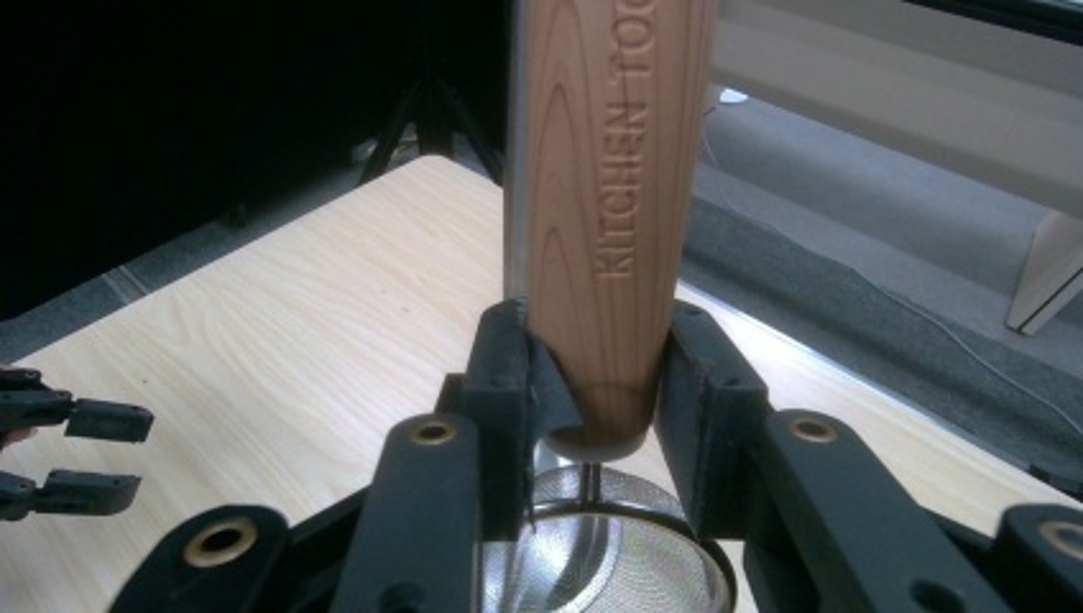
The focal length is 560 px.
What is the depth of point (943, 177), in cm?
208.7
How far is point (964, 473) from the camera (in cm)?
43.7
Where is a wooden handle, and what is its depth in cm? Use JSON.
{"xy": [619, 52], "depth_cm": 7.0}
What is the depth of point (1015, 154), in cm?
130.6
